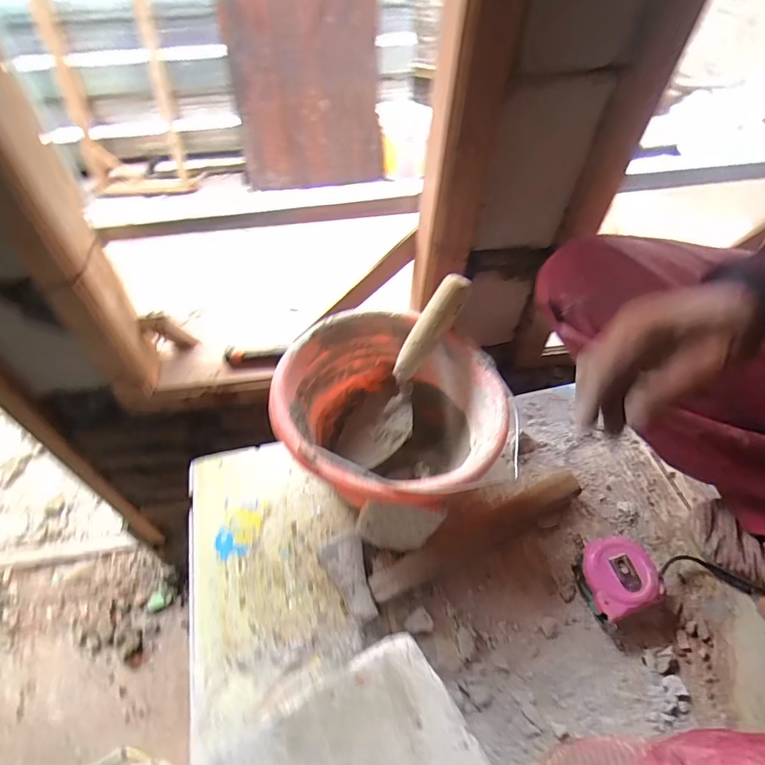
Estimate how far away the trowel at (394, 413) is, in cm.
50.9
